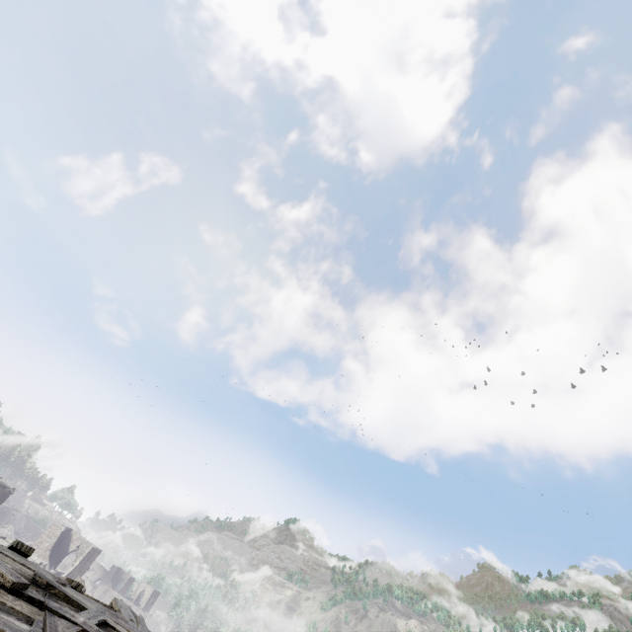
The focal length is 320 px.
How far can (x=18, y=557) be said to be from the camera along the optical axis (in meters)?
6.76

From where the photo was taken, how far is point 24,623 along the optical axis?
4590 mm

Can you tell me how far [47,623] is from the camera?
15.9 ft

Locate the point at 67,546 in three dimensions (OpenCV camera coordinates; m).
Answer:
(-36.08, 33.50, 45.91)

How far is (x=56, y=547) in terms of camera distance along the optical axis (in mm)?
45531

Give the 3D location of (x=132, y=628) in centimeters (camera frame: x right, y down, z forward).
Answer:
(-433, 738, 746)

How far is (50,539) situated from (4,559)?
171ft

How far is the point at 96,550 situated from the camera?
44.9 meters

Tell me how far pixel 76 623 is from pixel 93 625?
1.45 feet

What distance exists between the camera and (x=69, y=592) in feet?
21.1

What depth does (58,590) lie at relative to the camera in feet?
20.4

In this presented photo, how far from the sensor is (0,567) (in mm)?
5418

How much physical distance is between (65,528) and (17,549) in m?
51.4

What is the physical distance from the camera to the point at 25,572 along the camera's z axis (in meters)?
6.39

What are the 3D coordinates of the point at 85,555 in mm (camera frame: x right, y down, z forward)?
(-31217, 32420, 42781)
